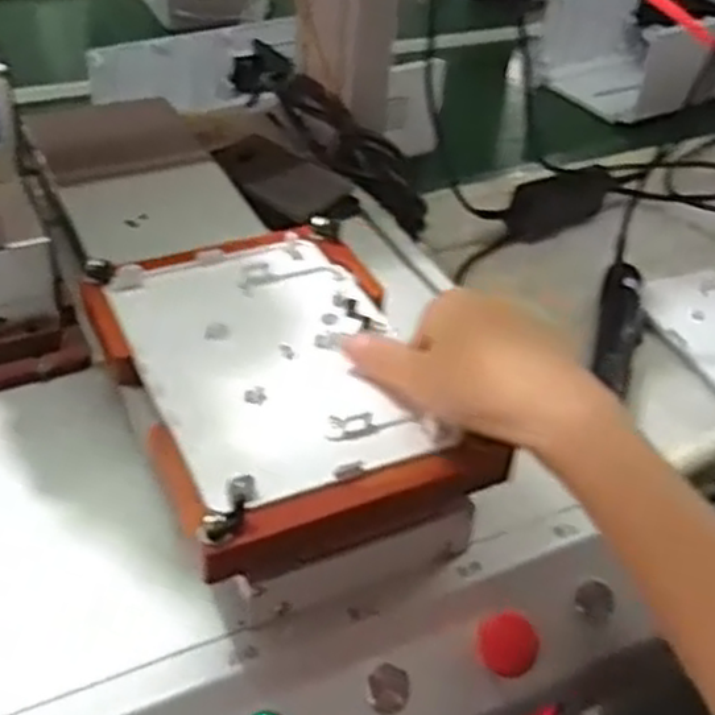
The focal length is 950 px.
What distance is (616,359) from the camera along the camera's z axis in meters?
0.798

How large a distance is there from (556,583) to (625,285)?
1.436ft

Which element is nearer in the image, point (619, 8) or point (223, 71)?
point (223, 71)

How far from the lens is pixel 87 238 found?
2.051ft

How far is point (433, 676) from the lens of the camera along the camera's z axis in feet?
1.506

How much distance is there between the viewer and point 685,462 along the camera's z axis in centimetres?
77.3

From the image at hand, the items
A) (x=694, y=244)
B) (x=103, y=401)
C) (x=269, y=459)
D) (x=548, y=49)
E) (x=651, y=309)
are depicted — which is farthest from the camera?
(x=548, y=49)

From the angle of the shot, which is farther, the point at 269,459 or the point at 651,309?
the point at 651,309

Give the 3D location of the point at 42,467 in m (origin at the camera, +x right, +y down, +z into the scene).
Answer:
(-0.168, 0.059, 0.511)

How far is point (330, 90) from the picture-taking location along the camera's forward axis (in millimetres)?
753

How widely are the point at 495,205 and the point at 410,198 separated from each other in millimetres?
219

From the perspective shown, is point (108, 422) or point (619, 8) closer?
point (108, 422)

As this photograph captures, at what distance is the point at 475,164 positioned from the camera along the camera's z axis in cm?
142.4

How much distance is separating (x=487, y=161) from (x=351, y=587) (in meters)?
1.058

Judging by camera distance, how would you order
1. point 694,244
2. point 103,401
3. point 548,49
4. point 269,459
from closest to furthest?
1. point 269,459
2. point 103,401
3. point 694,244
4. point 548,49

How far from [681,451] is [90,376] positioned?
47.6 cm

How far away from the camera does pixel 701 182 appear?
104.3cm

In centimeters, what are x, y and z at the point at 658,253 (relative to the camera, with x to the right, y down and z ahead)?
(32.3, -11.1, 102.6)

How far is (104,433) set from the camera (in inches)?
20.65

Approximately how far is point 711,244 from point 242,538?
0.748 meters

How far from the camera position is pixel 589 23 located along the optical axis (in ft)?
4.445

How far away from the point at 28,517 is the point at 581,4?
114.7cm

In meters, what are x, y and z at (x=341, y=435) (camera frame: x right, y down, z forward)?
(-0.008, 0.037, 0.456)
